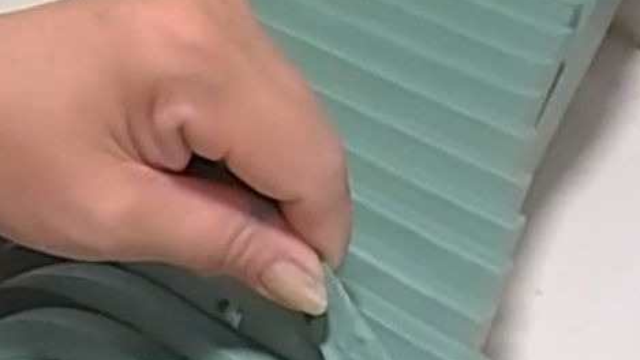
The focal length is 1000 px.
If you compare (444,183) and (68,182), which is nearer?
(68,182)

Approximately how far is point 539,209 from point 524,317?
0.170 ft

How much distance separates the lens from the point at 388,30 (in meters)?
0.34

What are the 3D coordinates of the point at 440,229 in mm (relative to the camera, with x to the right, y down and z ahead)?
(34, 14, 288)

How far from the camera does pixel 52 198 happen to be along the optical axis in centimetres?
21.8

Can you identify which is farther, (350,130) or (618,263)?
(618,263)

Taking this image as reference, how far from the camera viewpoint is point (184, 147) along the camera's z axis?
0.723ft

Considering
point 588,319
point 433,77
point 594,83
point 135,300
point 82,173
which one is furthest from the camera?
point 594,83

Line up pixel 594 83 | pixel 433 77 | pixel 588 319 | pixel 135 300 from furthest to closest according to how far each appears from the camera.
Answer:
pixel 594 83
pixel 588 319
pixel 433 77
pixel 135 300

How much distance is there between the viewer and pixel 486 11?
33.7 centimetres

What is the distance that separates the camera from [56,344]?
28.5cm

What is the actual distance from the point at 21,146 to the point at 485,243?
0.13 meters

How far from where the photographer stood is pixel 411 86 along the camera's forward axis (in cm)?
32.1

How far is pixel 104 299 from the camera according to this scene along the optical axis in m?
0.29

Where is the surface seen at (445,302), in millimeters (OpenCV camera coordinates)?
(34, 33, 275)

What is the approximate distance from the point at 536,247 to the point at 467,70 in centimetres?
12.7

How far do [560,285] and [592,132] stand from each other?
0.08 meters

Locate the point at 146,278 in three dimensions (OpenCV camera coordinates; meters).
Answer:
(-0.051, 0.029, 0.288)

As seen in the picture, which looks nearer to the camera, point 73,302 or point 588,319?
point 73,302

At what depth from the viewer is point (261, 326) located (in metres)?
0.28

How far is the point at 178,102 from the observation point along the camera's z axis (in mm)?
209

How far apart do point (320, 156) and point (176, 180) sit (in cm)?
3.3

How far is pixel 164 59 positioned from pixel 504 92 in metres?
0.14
